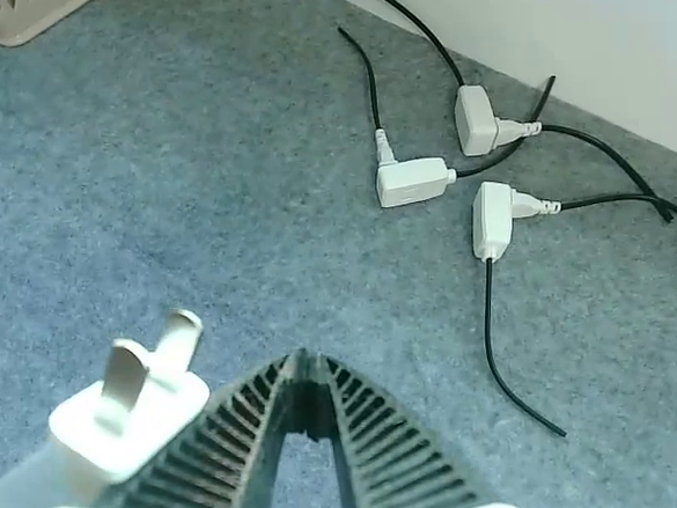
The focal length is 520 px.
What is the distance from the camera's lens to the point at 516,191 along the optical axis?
0.398m

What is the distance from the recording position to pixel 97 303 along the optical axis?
372mm

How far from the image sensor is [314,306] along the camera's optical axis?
14.39 inches

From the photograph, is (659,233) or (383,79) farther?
(383,79)

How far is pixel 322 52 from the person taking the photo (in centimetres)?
46.3

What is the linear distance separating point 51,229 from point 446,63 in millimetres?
346

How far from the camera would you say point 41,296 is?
375 mm

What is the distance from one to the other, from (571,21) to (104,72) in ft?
1.252

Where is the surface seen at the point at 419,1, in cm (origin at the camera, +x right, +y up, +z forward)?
(7.0, 21.9, 45.8)

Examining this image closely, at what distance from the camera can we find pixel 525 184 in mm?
401

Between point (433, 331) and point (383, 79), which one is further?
point (383, 79)

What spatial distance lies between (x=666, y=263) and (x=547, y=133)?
0.432ft

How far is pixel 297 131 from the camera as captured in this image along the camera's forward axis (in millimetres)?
429

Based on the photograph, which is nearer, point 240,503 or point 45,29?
point 240,503

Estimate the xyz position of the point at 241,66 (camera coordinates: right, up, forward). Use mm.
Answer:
(-84, 162, 458)

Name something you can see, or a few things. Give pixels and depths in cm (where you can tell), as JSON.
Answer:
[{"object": "beige basket", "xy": [15, 8], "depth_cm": 46.4}, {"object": "two-prong plug", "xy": [131, 419]}, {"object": "grey carpet", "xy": [138, 182], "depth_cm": 41.3}, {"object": "white socket block", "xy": [414, 182], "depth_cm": 37.3}]

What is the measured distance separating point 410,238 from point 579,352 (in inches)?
5.42

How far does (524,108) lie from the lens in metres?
0.433
